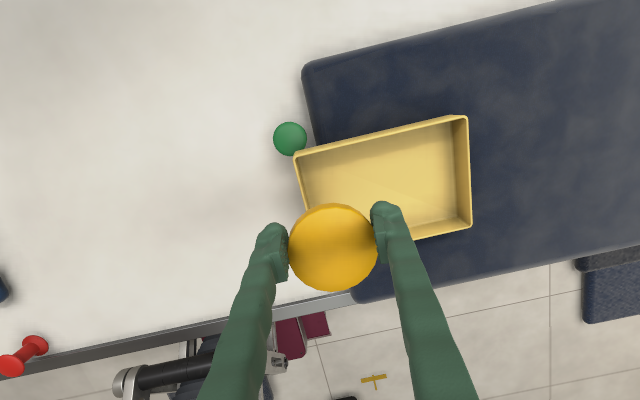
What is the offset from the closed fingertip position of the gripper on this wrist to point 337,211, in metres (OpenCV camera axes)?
(0.004, -0.013, -0.018)

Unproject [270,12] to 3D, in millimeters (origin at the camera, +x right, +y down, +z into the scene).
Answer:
(-61, -232, 331)

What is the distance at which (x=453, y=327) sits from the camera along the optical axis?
4.498 ft

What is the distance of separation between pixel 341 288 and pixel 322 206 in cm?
5.3

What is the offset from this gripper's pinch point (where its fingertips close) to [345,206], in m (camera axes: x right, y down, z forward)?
(0.009, -0.016, -0.012)

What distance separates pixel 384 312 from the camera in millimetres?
1335

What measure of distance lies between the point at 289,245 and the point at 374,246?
0.167 feet

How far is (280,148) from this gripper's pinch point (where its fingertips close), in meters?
0.186

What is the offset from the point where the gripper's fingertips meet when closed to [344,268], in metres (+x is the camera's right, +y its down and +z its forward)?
(0.008, 0.021, -0.011)

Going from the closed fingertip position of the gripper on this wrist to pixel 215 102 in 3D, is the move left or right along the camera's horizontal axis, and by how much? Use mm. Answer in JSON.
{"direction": "left", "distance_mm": 146}

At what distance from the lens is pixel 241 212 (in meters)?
0.398

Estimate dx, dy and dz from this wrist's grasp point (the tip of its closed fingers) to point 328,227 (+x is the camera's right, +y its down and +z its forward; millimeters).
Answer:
(-1, -4, -18)

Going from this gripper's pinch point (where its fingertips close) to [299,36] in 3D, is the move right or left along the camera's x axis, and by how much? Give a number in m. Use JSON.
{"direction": "left", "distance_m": 0.032}

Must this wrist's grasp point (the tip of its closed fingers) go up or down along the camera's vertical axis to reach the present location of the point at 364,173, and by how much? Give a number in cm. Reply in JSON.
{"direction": "up", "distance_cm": 5.4}

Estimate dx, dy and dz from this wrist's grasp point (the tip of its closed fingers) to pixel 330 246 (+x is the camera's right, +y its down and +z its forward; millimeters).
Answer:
(0, 7, -15)

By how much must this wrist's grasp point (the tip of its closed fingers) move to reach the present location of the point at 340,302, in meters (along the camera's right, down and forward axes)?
(0.027, 0.146, 0.261)

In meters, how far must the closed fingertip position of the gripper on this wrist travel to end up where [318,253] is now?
0.020

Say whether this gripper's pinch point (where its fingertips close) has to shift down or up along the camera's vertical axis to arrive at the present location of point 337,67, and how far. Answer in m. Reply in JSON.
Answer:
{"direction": "up", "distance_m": 0.177}

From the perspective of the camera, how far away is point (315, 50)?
0.343m

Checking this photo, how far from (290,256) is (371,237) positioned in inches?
1.95
